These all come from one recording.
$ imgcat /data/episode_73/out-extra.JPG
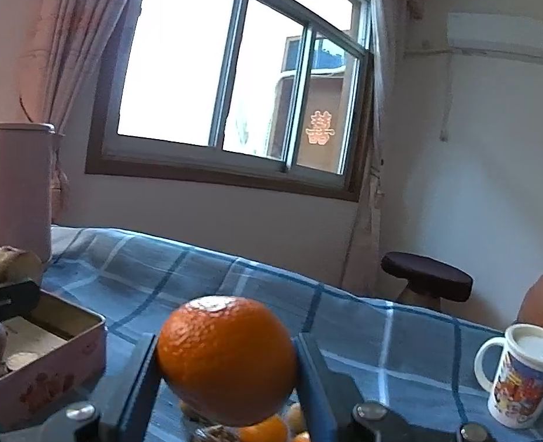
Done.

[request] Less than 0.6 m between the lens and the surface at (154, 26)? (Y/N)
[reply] N
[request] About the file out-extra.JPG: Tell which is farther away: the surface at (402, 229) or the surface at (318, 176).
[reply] the surface at (402, 229)
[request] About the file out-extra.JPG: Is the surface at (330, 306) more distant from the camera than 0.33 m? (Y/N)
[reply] Y
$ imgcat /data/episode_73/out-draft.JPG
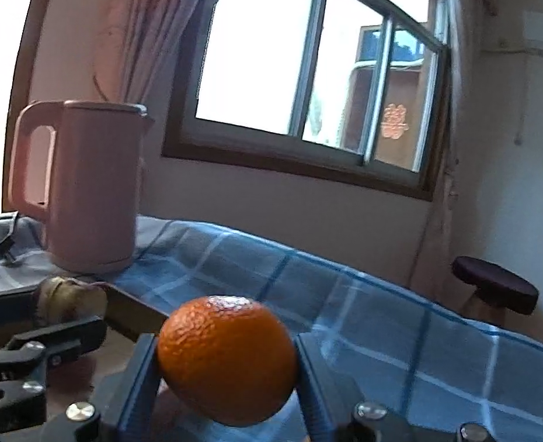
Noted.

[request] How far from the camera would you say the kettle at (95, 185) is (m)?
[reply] 0.42 m
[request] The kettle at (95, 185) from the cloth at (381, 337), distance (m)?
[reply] 0.40 m
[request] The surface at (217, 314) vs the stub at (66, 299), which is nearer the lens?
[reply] the surface at (217, 314)
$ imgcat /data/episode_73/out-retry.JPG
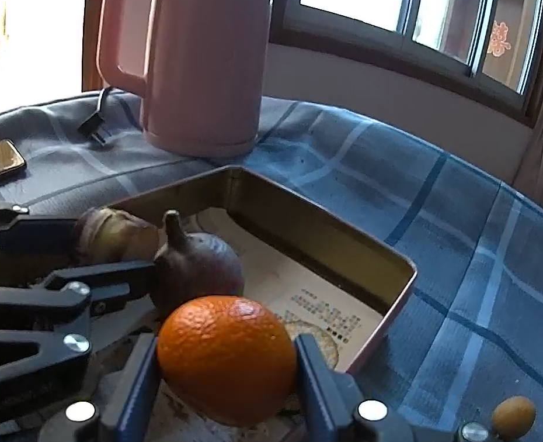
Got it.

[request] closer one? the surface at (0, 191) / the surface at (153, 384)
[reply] the surface at (153, 384)
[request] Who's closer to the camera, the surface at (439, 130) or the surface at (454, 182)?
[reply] the surface at (454, 182)
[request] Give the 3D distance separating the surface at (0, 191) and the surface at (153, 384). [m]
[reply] 0.26 m
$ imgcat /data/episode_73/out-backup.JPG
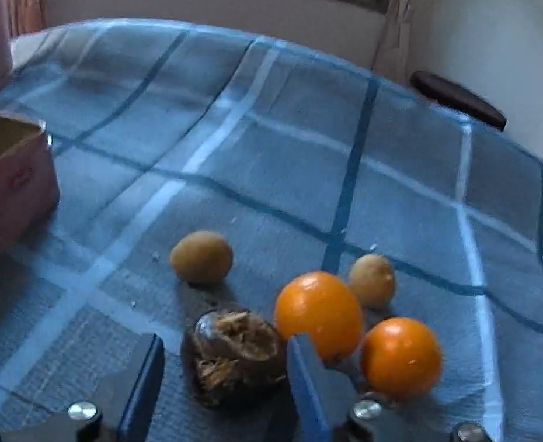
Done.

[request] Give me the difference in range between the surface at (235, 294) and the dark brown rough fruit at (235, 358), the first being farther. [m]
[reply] 0.05 m
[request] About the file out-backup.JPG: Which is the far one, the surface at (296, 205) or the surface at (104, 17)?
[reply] the surface at (104, 17)
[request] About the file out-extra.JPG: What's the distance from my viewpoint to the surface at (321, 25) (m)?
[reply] 1.93 m
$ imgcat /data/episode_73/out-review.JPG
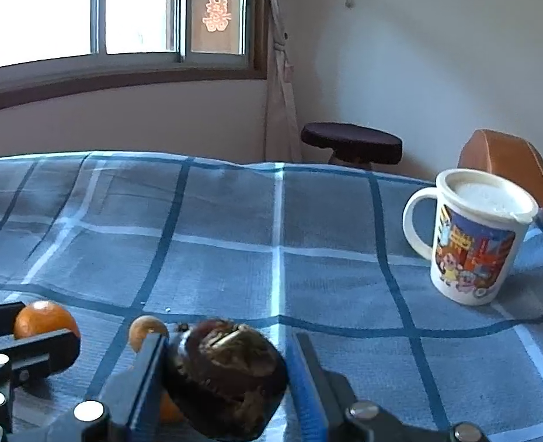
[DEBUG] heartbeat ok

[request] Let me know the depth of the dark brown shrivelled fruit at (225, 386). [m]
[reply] 0.10 m
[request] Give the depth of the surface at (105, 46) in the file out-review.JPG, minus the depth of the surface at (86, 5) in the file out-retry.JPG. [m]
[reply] 0.51 m
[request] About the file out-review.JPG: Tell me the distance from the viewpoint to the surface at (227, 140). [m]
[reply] 2.16 m
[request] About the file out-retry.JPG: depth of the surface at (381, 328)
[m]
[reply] 0.15 m
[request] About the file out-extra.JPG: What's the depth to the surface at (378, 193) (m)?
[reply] 2.51 m
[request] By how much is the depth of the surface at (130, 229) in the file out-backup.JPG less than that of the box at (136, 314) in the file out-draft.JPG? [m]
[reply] 0.13 m
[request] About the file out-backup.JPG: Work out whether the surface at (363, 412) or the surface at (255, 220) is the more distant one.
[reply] the surface at (255, 220)
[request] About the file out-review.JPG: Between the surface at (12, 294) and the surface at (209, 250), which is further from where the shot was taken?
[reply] the surface at (209, 250)
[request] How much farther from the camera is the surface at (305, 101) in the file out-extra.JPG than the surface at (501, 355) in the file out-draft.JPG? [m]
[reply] 1.64 m
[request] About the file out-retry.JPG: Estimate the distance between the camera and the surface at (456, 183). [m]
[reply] 0.36 m
